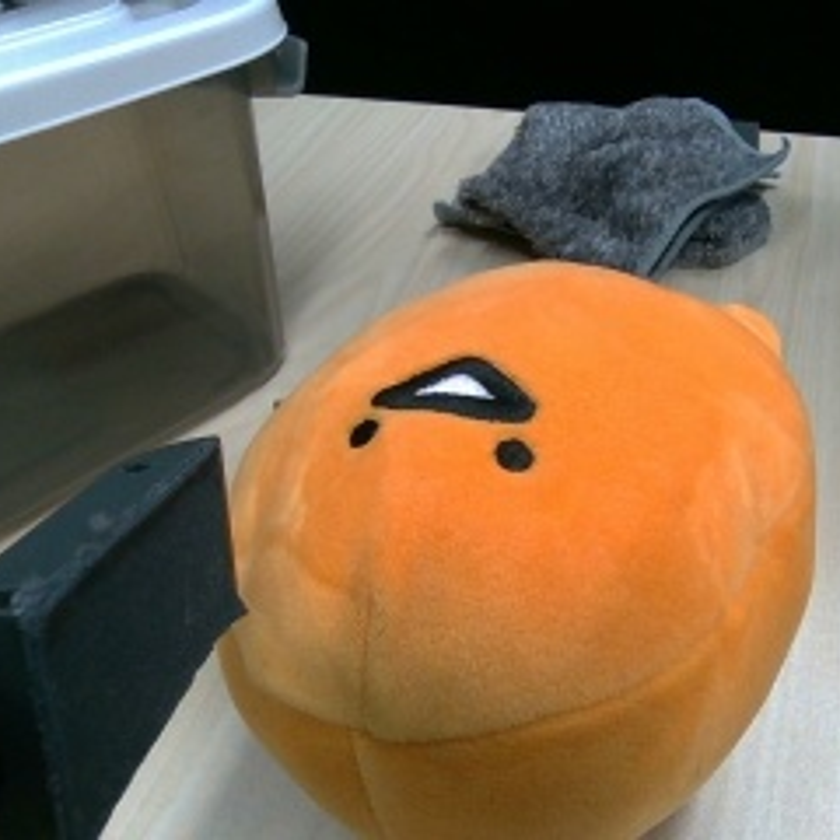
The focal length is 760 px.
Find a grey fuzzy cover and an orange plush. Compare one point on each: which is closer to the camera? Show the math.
Grey fuzzy cover: at (621, 183), depth ≈ 35.5 cm
Orange plush: at (523, 484), depth ≈ 11.4 cm
Comparison: 11.4 < 35.5
Answer: orange plush
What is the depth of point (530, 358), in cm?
13.3
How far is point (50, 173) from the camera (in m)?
0.217
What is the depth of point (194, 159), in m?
0.244
